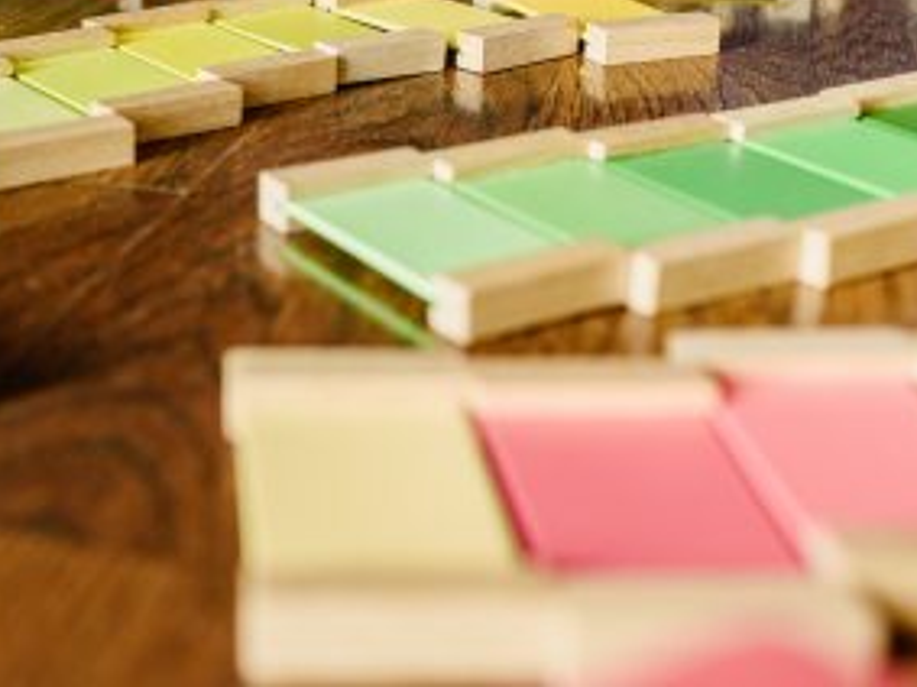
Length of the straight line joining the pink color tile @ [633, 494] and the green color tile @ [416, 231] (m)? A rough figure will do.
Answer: 0.12 metres.
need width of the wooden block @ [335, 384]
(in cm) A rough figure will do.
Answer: 5 centimetres.
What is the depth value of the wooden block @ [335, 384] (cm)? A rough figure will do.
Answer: 51 centimetres.
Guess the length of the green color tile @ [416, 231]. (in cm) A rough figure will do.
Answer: 6 centimetres.
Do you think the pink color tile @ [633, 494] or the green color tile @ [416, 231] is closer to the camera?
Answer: The pink color tile.
